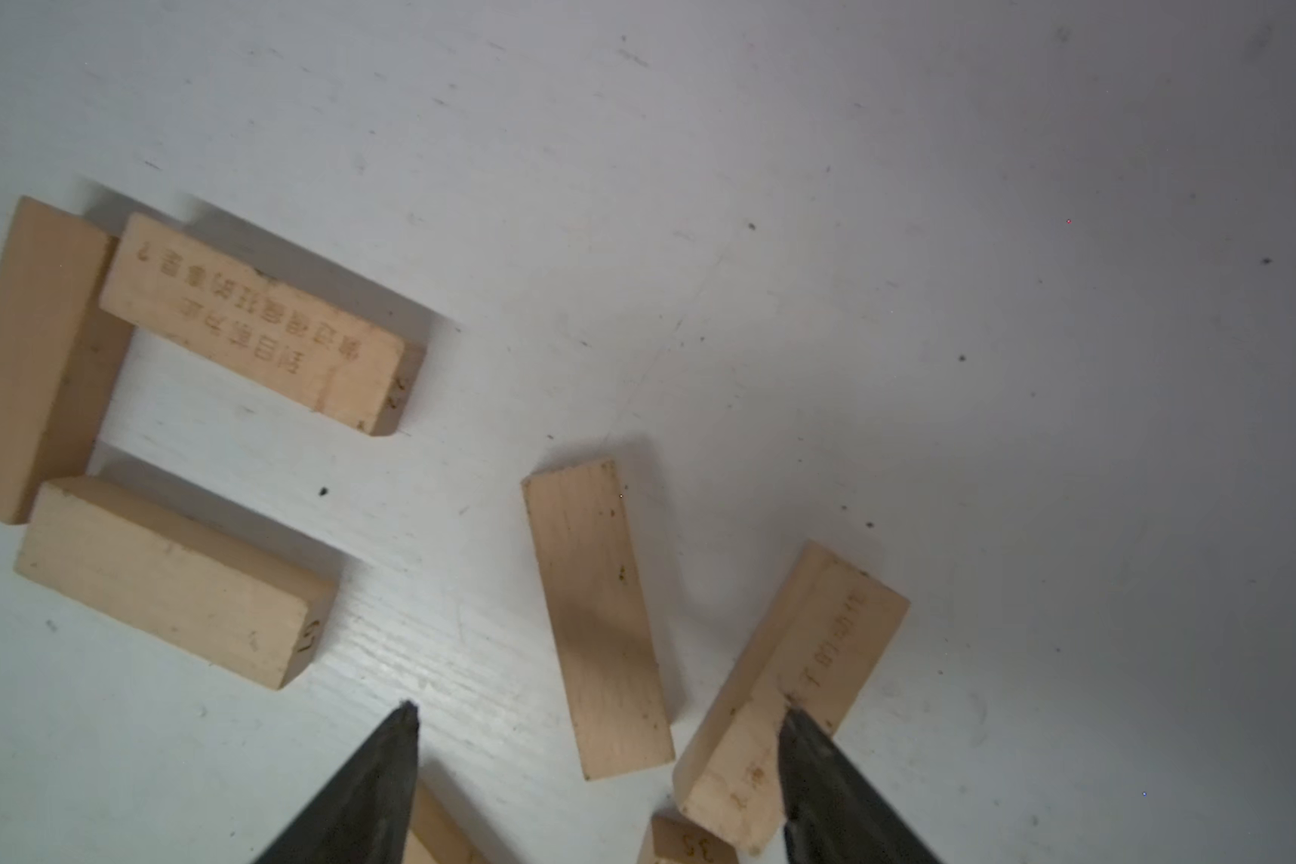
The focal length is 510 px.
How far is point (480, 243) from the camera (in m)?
0.133
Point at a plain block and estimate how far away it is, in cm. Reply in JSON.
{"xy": [826, 630], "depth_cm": 12.6}
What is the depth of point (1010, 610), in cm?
13.9
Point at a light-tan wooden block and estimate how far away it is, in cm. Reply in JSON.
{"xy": [121, 554], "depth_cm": 12.8}
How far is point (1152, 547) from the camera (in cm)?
13.7
